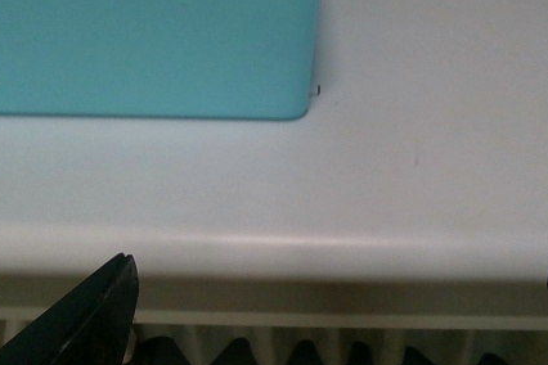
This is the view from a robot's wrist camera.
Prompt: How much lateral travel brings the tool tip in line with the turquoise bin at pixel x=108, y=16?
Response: Left: 0.106 m

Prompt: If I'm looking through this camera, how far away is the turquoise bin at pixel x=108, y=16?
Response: 0.276 m

